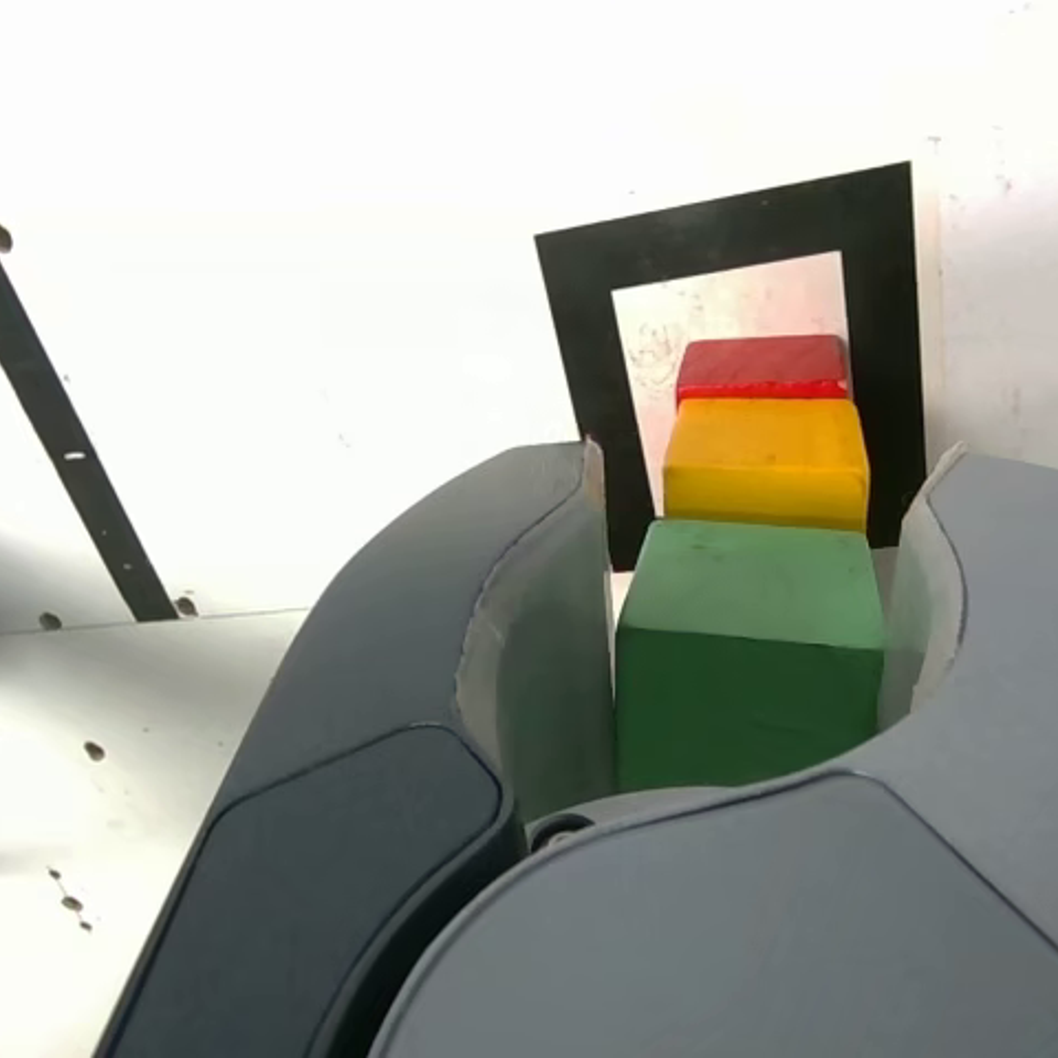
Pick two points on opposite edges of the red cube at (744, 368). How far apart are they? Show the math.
Physical size ≈ 4.1 cm
Opposite edges: (679, 370), (846, 365)
Apparent size = √((846 − 679)² + (370 − 365)²) = 167 px
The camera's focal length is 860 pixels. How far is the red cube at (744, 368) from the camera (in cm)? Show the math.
Distance = focal length × physical size ÷ apparent size = 860 × 4.1 ÷ 167 = 21.1 cm
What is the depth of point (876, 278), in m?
0.22
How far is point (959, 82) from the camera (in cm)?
20.0
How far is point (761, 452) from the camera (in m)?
0.18
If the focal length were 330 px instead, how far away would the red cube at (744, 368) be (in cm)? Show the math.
Distance = focal length × physical size ÷ apparent size = 330 × 4.1 ÷ 167 = 8.1 cm
